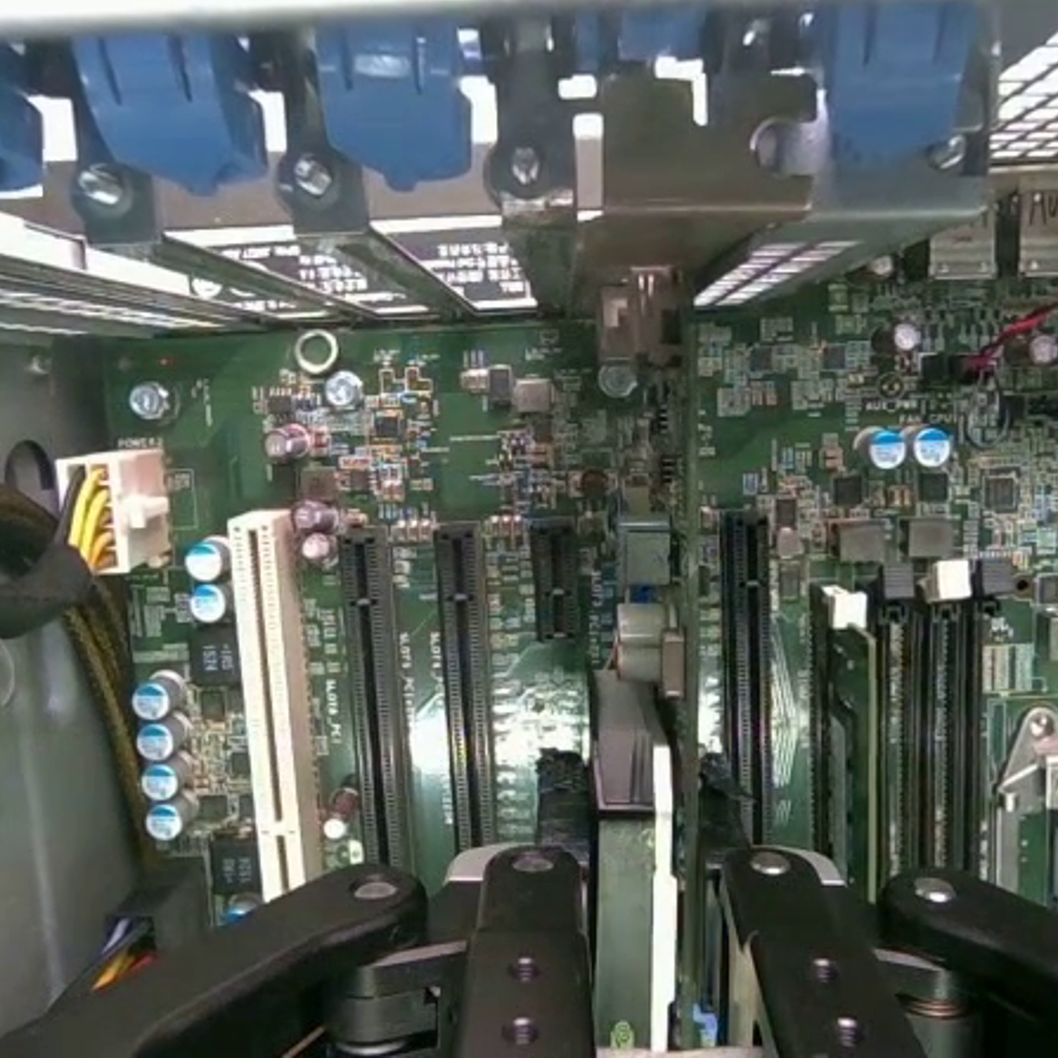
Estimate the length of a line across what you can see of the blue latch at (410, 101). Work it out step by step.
Actual span ≈ 1.2 cm
Opposite edges: (325, 113), (461, 94)
Span in the image = √((461 − 325)² + (113 − 94)²) = 137 px
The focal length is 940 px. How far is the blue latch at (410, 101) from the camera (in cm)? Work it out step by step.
Depth = focal length × actual span / span in the image = 940 × 1.2 / 137 = 8.2 cm
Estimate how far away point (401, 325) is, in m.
0.198
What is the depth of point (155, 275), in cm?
12.4
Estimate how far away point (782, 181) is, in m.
0.089
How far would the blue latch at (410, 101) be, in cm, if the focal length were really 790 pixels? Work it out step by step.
Depth = focal length × actual span / span in the image = 790 × 1.2 / 137 = 6.9 cm
